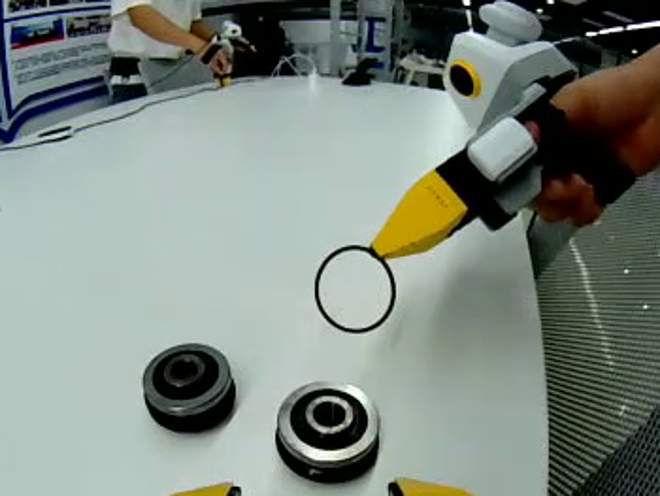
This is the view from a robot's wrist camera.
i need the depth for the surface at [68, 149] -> Looks like 633 mm.
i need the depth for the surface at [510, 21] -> Looks like 207 mm.
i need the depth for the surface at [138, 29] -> Looks like 1189 mm.
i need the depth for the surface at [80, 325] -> Looks like 215 mm.
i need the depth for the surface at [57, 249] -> Looks like 297 mm.
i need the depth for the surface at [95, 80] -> Looks like 2147 mm.
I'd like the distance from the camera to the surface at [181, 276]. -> 267 mm from the camera.
